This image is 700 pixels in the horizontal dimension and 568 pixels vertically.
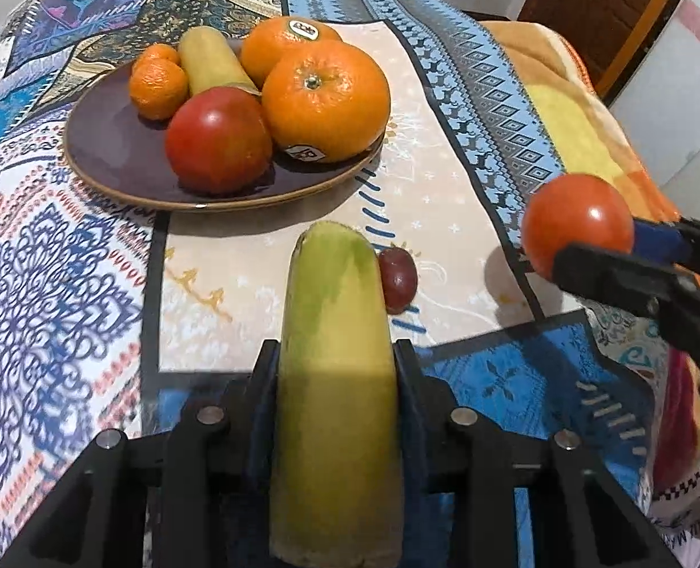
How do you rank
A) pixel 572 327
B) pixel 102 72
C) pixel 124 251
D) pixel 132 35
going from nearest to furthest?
pixel 124 251 → pixel 572 327 → pixel 102 72 → pixel 132 35

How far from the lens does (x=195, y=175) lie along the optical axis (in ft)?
0.406

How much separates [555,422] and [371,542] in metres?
0.105

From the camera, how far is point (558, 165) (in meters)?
0.205

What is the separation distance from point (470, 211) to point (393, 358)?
0.359ft

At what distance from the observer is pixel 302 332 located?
0.332ft

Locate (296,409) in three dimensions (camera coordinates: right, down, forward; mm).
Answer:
(-14, 33, 88)

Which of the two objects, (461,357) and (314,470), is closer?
(314,470)

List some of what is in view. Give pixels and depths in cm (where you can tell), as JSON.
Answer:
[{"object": "red tomato", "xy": [219, 138], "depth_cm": 11.8}, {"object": "red grape", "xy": [398, 278], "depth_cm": 13.9}, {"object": "patterned blue patchwork cloth", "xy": [31, 292]}, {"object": "dark purple plate", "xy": [109, 143], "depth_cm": 14.7}]

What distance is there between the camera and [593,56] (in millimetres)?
1190

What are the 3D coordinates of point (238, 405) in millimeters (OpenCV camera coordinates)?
(-28, 31, 83)

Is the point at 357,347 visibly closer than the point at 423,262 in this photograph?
Yes

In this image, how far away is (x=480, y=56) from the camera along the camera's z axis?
0.227m

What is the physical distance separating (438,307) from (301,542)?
0.112 metres

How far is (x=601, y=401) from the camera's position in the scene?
0.427 ft

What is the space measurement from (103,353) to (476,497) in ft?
0.416

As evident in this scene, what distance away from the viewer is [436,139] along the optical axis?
0.667ft

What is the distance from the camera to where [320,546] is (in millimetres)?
65
